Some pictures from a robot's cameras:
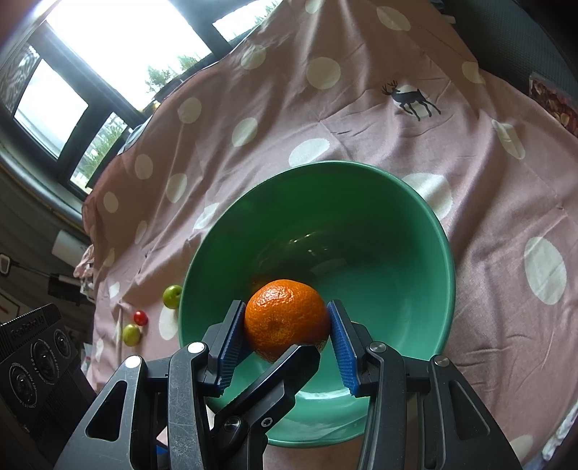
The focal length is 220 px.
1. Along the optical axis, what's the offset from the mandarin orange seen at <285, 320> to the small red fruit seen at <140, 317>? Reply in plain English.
The gap is 0.229 metres.
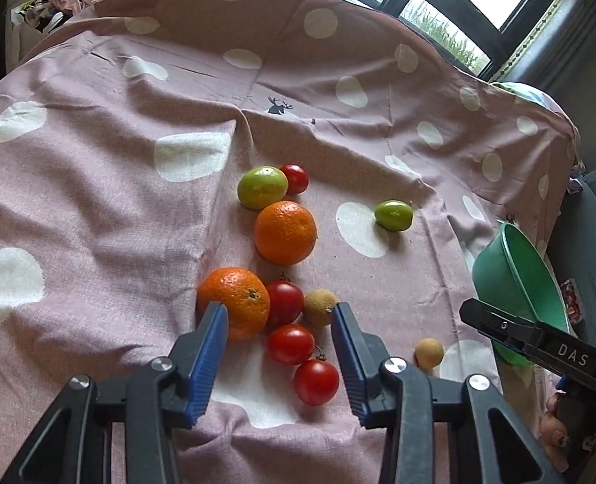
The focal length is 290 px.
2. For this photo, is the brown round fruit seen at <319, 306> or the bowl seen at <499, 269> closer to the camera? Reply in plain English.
The brown round fruit, I think.
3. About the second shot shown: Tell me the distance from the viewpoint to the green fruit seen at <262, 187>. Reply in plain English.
The camera is 0.222 metres from the green fruit seen at <262, 187>.
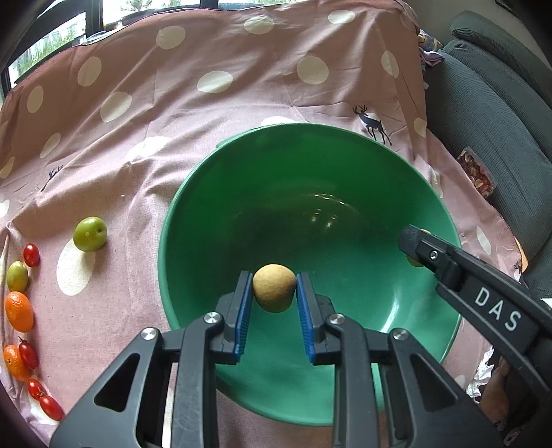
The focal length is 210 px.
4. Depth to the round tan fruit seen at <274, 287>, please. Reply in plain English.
Maybe 0.108 metres.
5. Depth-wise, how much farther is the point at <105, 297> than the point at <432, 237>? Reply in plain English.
It's 0.043 metres farther away.
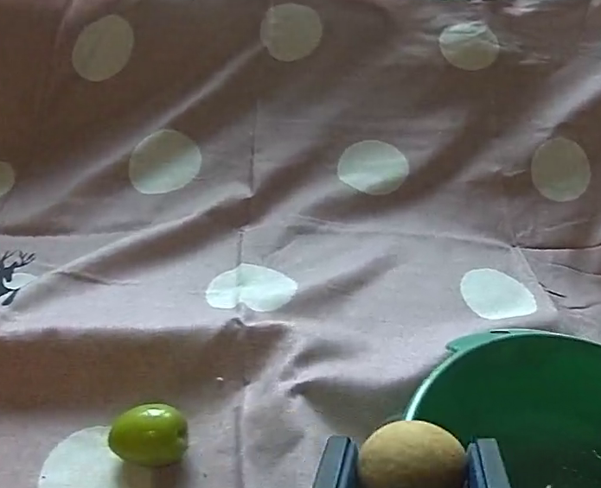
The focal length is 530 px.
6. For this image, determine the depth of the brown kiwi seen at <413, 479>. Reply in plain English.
I'd say 0.099 metres.
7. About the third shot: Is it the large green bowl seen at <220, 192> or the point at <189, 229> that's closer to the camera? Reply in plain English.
The closer one is the point at <189, 229>.
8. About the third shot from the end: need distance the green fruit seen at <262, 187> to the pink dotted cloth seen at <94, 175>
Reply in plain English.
Approximately 0.134 metres.
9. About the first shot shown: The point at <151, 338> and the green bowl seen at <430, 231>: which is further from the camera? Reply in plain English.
Looks like the point at <151, 338>.
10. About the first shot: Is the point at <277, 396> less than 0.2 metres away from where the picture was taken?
Yes.
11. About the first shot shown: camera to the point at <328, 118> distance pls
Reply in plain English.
The point at <328, 118> sits about 0.332 metres away.
